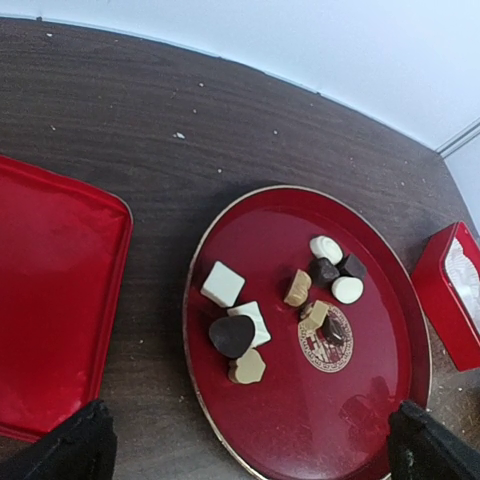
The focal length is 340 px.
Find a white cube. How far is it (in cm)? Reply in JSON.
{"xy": [223, 285], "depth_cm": 25.5}
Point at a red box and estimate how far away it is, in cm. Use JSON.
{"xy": [470, 352], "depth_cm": 39.1}
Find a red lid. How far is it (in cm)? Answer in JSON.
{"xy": [25, 244], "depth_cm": 20.4}
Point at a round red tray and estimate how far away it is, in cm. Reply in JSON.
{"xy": [312, 422], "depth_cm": 26.0}
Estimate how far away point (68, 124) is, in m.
0.26
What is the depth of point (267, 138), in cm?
39.7
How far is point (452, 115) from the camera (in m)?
0.69
